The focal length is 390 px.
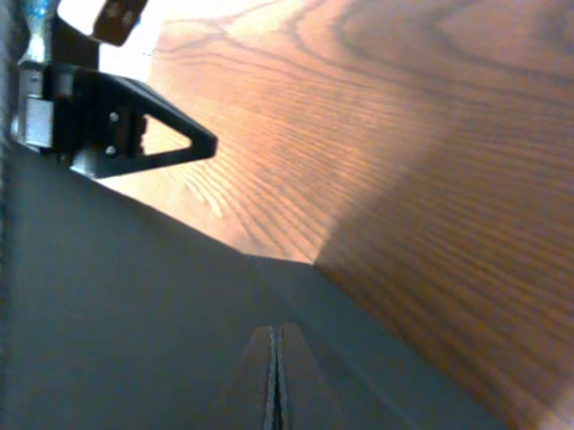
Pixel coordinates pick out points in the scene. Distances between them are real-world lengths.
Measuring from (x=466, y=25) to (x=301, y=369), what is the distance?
12.02 inches

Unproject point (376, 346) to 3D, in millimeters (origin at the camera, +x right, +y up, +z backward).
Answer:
(61, -90, -267)

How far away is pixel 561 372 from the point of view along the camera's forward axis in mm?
215

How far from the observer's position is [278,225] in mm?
420

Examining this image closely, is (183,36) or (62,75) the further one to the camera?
(183,36)

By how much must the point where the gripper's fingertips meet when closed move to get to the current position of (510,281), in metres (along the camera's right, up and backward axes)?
(0.140, -0.006, -0.146)

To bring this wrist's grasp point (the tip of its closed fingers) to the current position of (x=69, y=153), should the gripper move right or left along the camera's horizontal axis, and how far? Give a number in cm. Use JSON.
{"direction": "left", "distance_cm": 13.1}

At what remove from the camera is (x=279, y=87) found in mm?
460

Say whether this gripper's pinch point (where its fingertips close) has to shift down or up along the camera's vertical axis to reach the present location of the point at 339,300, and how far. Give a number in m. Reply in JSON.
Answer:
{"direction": "down", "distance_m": 0.035}

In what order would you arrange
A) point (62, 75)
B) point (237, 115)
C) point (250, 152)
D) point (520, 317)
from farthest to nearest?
point (237, 115)
point (250, 152)
point (520, 317)
point (62, 75)

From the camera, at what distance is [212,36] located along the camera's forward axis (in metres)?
0.63

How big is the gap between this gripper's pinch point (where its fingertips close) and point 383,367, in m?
0.17

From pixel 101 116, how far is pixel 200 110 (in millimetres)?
398

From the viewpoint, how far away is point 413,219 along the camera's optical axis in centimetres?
29.7

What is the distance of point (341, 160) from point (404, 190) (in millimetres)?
77

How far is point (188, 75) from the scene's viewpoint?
2.218 ft

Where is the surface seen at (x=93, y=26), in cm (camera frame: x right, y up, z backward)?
(-11.4, 11.2, -22.3)

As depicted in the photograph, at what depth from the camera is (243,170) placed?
490 mm

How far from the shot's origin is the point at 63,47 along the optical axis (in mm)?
224

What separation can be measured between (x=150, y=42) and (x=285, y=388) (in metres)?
0.98

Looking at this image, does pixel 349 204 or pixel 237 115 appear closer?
pixel 349 204

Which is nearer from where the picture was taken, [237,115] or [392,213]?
[392,213]

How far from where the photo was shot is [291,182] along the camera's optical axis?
41.4 centimetres

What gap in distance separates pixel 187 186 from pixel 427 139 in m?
0.41

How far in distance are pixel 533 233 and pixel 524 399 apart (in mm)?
96

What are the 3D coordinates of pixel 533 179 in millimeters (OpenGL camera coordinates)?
(150, 21, -240)

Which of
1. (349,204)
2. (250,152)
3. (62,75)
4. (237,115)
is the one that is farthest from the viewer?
(237,115)
